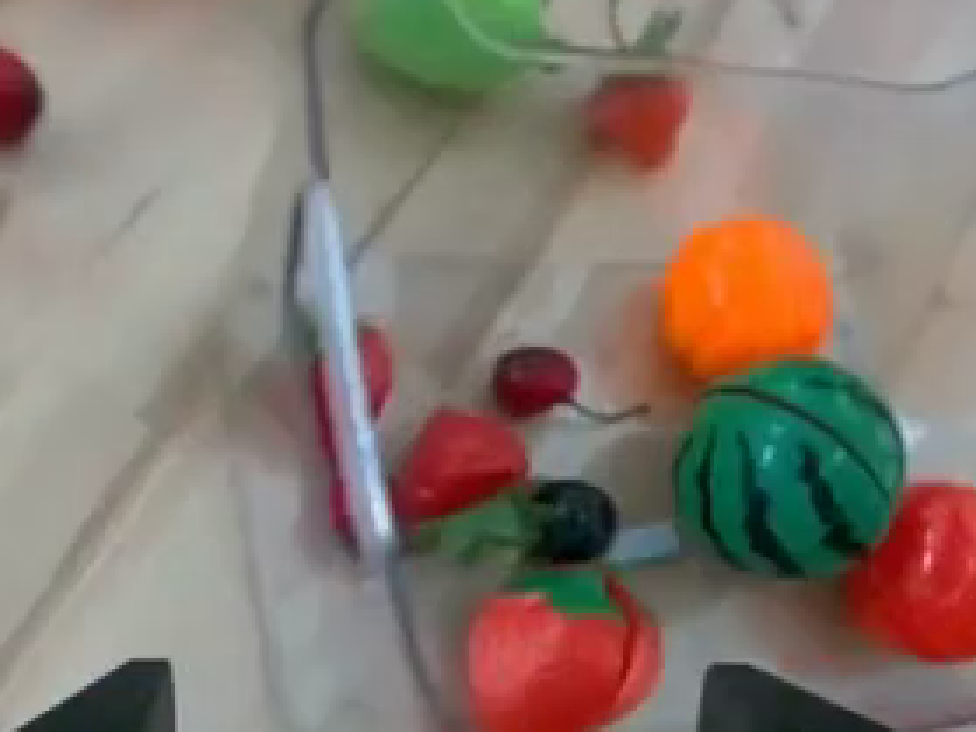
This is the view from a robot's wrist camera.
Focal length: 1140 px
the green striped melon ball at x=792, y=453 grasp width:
5.9 centimetres
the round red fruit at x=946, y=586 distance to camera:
31.8 centimetres
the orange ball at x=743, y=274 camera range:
33.4 centimetres
